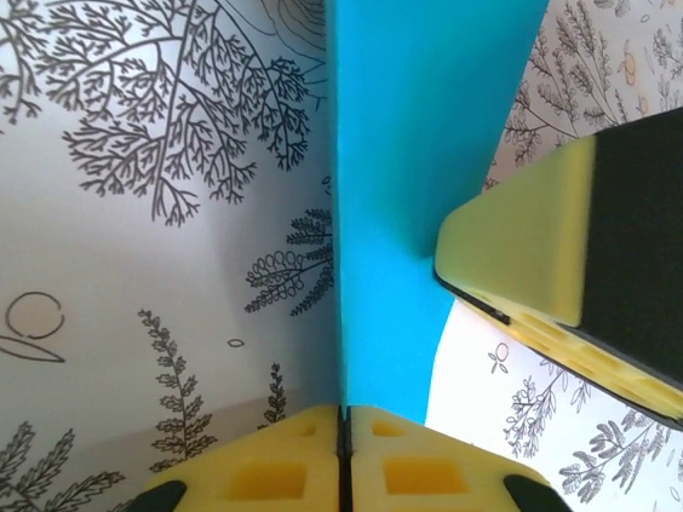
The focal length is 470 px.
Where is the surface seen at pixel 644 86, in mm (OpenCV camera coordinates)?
(136, -76, 211)

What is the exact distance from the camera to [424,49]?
0.390 feet

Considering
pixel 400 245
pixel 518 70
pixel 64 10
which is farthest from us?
pixel 518 70

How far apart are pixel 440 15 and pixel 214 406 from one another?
10.9cm

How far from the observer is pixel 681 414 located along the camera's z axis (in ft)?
0.328

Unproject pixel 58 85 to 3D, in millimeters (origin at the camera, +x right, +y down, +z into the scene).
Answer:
(-44, -27, 73)

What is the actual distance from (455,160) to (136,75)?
3.21 inches

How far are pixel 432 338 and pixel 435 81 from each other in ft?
0.218

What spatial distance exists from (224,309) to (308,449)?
3.1cm

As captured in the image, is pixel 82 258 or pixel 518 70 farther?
pixel 518 70

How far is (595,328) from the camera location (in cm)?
7.6

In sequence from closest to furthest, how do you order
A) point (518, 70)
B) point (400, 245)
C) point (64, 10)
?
point (64, 10) → point (400, 245) → point (518, 70)

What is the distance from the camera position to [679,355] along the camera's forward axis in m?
0.070

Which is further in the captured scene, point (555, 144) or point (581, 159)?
point (555, 144)

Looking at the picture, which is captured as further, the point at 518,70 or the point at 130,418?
the point at 518,70

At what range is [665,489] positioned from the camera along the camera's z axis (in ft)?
0.712

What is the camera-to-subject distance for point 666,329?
0.072 meters

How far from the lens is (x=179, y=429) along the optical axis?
0.274ft

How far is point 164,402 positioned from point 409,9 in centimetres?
10.4

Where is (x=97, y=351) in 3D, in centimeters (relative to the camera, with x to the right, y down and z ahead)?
(-4.0, 1.6, 7.6)

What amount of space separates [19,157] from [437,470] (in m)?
0.078

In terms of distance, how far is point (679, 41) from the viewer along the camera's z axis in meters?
0.239

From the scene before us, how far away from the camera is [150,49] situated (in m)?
0.081
